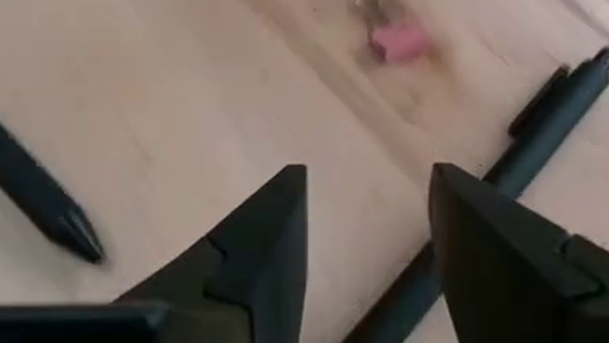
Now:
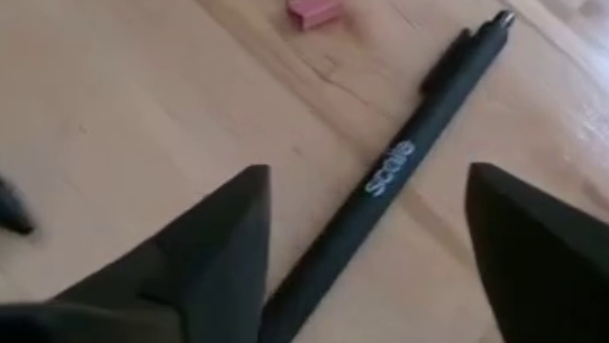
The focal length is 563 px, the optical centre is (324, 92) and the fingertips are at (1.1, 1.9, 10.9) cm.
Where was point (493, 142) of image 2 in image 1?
[592, 194]
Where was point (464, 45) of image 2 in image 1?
[560, 86]
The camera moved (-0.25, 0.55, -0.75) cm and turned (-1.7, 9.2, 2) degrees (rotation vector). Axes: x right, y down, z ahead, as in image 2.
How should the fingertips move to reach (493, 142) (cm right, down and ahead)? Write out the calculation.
Match in image 1: (592, 194)
Lens distortion: small
With the camera's turn undone = (592, 194) rotated by (1.7, -9.2, -2) degrees = (490, 164)
Parallax in y = 164 − 142 = 22 px
Pixels from centre = 164 − 92 = 72 px
Depth = (focal length × move down − pixels from centre × move ahead) / parallax = (563 × 0.55 − 72 × (-0.75)) / 22 = (309.65 − (-54)) / 22 = 363.65 / 22 = 16.5 cm
Right of the camera = (x − centre x) × depth / focal length = (493 − 324) × 16.5 / 563 = 5.0 cm
Down from the camera = (y − centre y) × depth / focal length = (142 − 92) × 16.5 / 563 = 1.5 cm
Offset = (right, down, depth) − fingertips = (5.0, 1.5, 16.5) − (1.1, 1.9, 10.9) = (3.9, -0.4, 5.6) cm
Would closing now pinch that exact spot? no
